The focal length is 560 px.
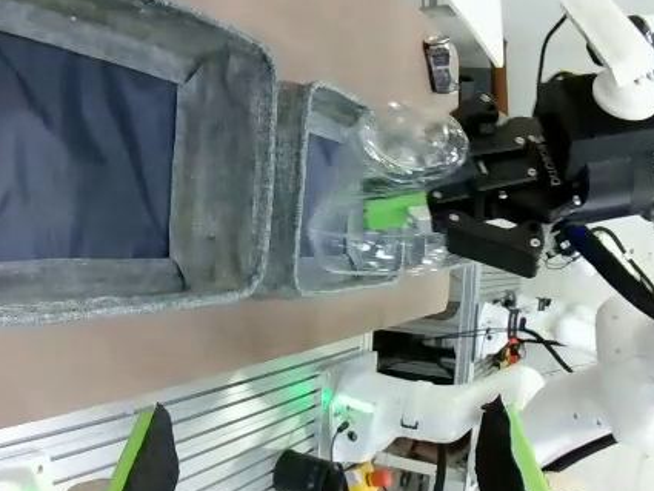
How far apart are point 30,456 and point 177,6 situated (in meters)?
0.465

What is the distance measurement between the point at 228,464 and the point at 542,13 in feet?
10.459

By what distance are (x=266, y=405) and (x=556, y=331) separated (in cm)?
152.8

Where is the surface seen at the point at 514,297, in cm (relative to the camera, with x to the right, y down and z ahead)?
(94.5, 25.4, 269.3)

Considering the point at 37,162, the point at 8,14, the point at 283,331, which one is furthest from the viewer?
the point at 283,331

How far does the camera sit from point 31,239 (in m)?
0.367

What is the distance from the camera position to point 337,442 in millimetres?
1070

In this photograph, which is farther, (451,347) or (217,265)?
(451,347)

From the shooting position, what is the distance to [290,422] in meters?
0.956

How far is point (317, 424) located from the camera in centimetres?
104.0

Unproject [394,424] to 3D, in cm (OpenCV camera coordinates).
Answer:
(13.2, 33.8, 102.2)

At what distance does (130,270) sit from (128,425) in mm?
280

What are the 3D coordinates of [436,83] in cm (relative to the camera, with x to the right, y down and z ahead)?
(22.0, -32.3, 107.4)

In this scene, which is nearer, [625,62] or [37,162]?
[625,62]

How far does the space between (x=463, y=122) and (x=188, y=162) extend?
0.889 feet

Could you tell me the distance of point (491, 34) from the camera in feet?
5.150

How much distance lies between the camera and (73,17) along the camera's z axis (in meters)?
0.369

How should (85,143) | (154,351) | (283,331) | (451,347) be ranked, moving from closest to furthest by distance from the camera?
(85,143)
(154,351)
(283,331)
(451,347)

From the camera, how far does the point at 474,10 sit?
1401 millimetres

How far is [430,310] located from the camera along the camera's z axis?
1.130 m

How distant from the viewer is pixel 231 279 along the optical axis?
487 millimetres

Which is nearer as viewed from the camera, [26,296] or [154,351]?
[26,296]

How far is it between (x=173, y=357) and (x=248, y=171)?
0.622ft
